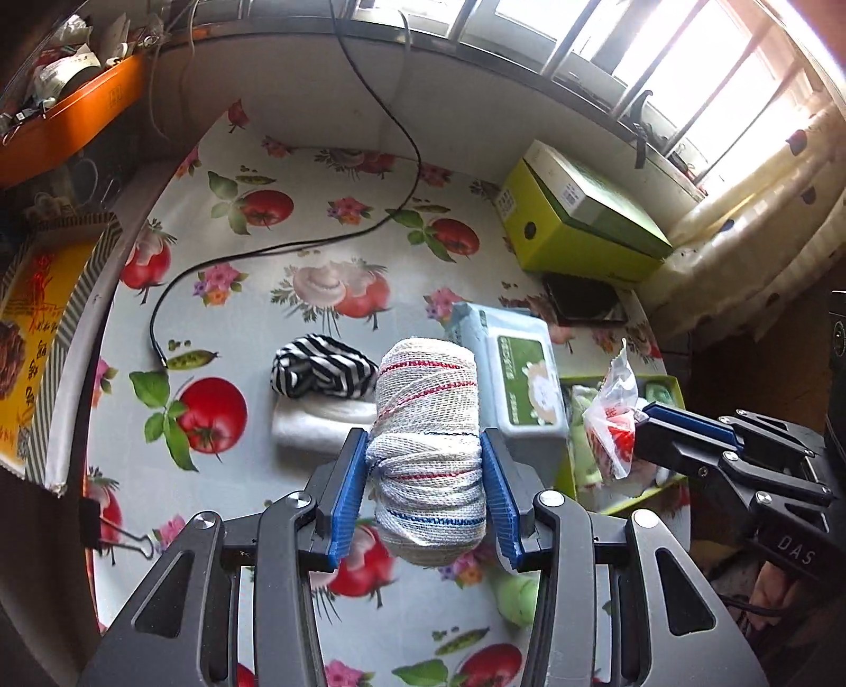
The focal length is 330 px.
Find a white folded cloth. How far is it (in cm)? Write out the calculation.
Position in the image: (312, 428)
Edges: (322, 395), (325, 454)
Apparent size = sqrt((325 - 322)^2 + (454 - 395)^2) = 59 px
Actual size ≈ 4.6 cm
Distance = focal length * actual size / apparent size = 330 * 4.6 / 59 = 25.7 cm
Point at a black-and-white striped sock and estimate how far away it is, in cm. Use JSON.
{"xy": [317, 373], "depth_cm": 23.6}
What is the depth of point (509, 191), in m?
0.429
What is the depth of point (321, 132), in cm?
37.9
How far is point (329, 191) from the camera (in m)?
0.376
